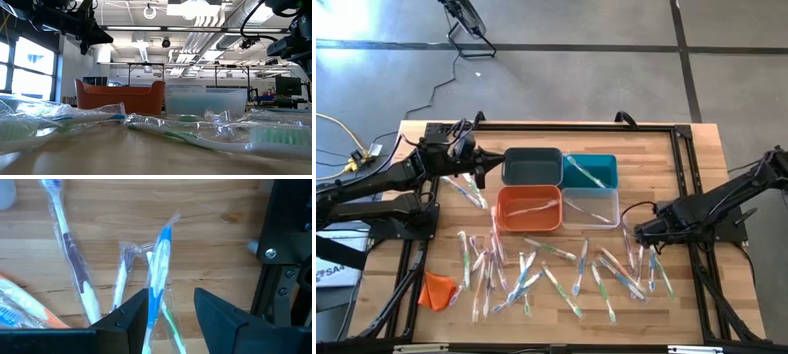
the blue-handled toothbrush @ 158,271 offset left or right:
0.4 inches to the left
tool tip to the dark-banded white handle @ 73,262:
4.6 inches
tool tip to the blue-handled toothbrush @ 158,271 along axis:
1.9 inches
